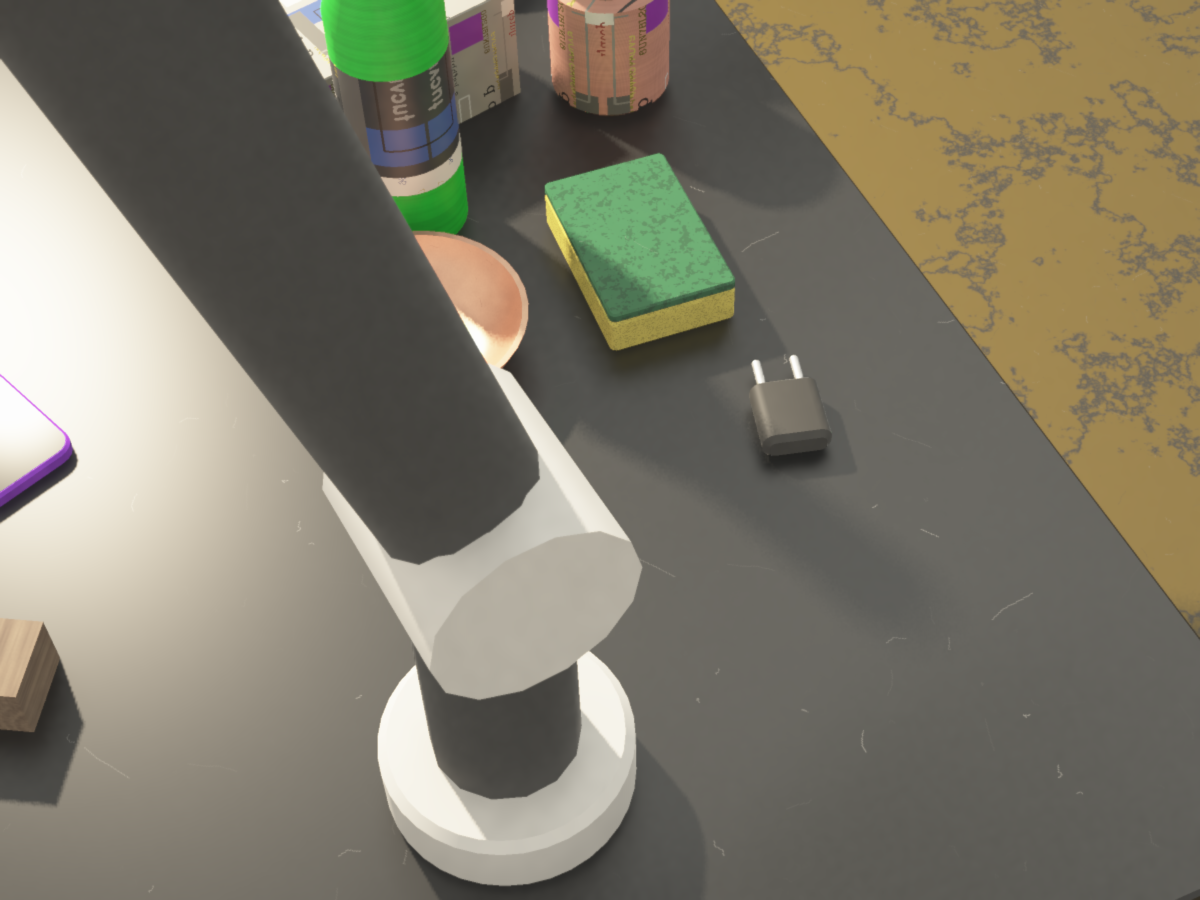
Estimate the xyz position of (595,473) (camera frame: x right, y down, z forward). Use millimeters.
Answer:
(-2, 11, 873)

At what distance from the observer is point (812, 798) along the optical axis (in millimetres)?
761

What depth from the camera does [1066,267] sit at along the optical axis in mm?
1828

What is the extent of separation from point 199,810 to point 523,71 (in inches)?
19.32

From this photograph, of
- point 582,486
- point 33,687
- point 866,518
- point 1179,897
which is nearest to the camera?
point 582,486

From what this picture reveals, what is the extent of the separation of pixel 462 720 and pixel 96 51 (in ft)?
1.152

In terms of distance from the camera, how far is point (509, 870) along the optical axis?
72.6cm

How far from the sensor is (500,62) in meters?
1.022

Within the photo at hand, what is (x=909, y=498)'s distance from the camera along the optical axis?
858mm

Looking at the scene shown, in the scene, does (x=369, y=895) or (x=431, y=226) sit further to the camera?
(x=431, y=226)

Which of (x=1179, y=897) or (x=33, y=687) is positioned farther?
(x=33, y=687)

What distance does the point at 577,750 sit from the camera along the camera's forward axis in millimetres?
739

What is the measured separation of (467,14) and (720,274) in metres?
0.208

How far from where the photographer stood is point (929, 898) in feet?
2.401

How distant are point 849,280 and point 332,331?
1.665 ft

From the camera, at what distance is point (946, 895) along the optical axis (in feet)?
2.403

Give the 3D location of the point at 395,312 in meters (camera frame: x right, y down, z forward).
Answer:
(-0.056, -0.038, 0.498)
